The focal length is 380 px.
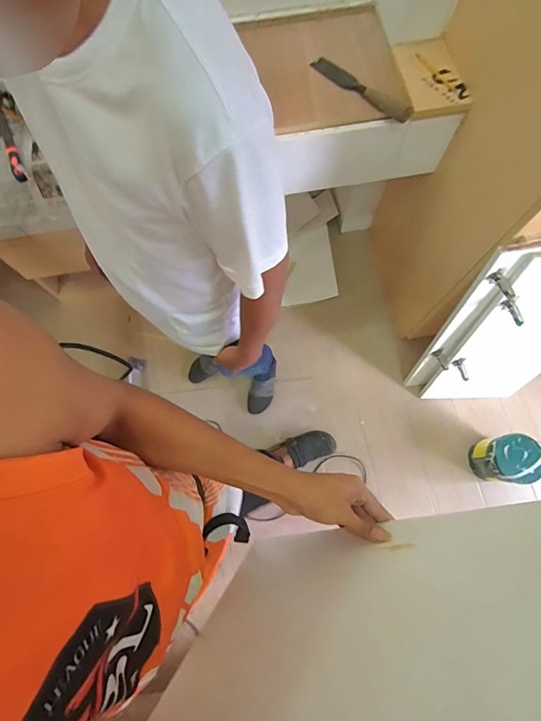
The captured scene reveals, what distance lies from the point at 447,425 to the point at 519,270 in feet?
2.601

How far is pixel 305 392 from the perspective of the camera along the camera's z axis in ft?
5.312

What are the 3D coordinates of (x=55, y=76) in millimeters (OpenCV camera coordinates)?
(-212, -281, 374)

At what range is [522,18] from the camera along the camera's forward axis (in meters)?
0.856

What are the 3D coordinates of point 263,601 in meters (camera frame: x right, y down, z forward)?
(-0.009, 0.310, 0.486)

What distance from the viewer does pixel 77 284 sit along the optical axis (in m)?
1.655

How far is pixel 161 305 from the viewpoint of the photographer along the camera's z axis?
27.15 inches

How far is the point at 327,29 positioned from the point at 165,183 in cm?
102.3

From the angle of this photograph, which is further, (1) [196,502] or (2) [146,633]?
(1) [196,502]

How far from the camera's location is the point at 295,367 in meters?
1.667

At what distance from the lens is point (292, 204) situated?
179.8cm

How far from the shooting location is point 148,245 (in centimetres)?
53.4

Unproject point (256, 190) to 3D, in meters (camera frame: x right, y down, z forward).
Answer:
(-0.016, -0.187, 0.414)

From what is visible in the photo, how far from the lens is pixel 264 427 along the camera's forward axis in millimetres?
1587

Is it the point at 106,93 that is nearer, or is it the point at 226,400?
the point at 106,93

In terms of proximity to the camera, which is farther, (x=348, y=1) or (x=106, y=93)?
(x=348, y=1)

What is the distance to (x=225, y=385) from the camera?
1.614 m

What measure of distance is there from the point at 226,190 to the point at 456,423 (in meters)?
1.493

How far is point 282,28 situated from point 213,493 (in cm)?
122.8

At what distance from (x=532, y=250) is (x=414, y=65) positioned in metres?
0.575

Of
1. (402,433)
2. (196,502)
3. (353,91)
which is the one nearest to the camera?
(196,502)

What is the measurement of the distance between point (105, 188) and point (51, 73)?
0.109 metres

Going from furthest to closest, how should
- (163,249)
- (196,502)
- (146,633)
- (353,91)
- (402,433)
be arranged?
(402,433)
(353,91)
(163,249)
(196,502)
(146,633)
